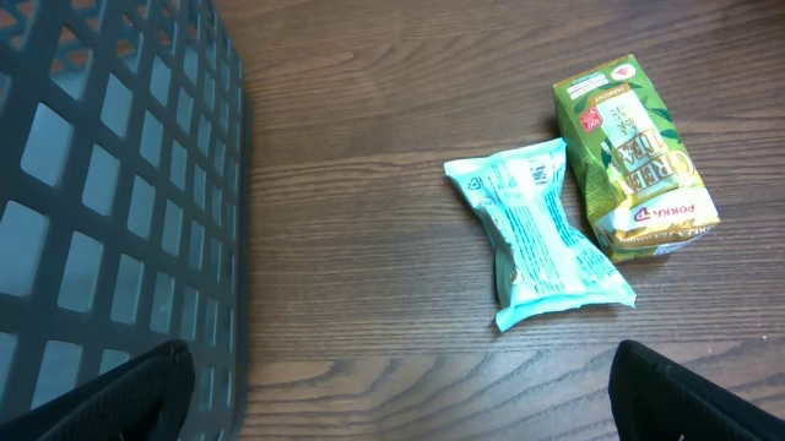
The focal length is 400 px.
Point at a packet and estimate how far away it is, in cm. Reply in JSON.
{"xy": [557, 276], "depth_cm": 23.5}
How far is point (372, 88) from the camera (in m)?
0.361
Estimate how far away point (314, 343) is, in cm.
27.7
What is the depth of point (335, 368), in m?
0.268
